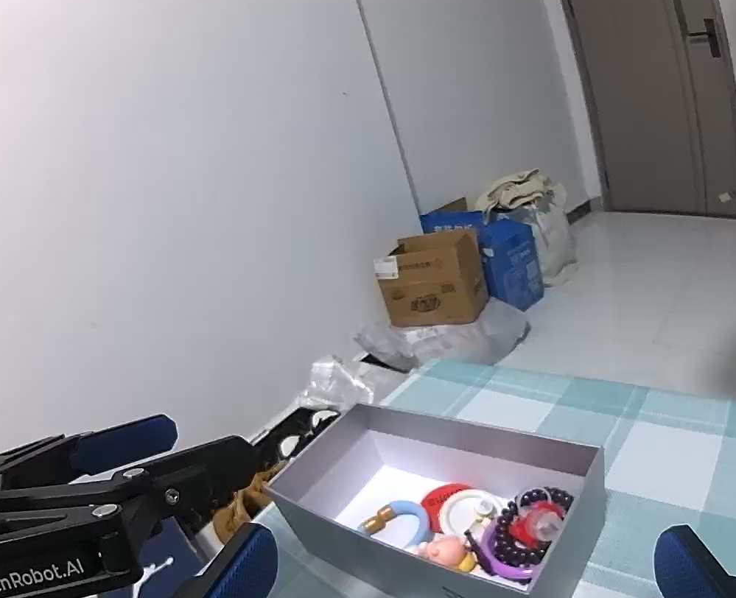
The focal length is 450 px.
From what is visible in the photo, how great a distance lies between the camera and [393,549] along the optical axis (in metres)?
0.19

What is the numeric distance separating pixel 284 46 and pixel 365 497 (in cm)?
120.2

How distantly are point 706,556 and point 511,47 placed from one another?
86.60 inches

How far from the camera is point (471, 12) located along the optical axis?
1.61 metres

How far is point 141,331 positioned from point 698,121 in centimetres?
245.1

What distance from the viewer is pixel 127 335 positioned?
93.9 centimetres

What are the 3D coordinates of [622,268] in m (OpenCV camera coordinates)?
(0.963, -0.154, 1.564)

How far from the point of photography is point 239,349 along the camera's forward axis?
3.682ft

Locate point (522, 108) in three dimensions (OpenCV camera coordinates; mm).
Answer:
(646, -903, 1878)

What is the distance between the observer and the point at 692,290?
1.24 m

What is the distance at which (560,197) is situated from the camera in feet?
5.15

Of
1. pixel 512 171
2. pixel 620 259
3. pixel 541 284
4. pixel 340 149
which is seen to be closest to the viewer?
pixel 340 149

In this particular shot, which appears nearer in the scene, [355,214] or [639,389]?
[639,389]

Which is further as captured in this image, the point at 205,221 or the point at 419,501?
the point at 205,221

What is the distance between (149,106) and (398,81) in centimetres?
80.6

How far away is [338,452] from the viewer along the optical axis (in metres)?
0.31

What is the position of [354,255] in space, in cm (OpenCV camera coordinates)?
(-4.1, -12.7, 133.5)

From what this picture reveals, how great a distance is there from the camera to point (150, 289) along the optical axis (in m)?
0.97

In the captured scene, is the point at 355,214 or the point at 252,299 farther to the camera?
the point at 355,214

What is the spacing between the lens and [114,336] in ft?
3.01

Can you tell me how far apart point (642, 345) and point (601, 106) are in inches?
65.40

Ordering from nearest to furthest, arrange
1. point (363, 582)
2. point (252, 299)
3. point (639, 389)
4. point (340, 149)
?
point (363, 582), point (639, 389), point (252, 299), point (340, 149)

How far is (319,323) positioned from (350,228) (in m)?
0.29
